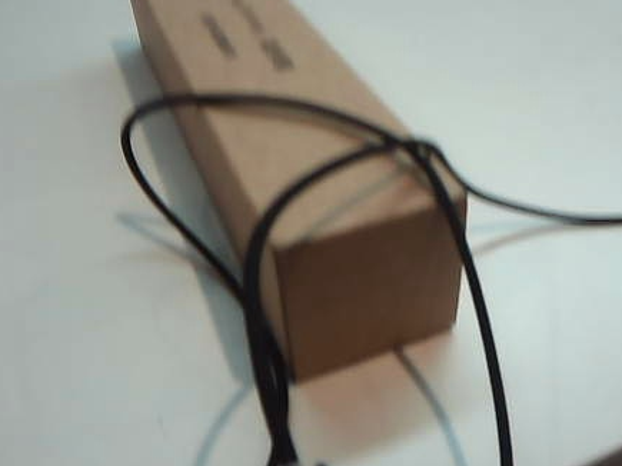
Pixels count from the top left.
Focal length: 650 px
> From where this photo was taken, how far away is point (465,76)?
15.7 in
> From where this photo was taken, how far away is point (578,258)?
10.7 in
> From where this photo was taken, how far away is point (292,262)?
7.7 in
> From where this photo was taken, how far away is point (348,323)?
8.7 in
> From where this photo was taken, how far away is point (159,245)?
11.5 in
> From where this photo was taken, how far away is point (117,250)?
11.4 in
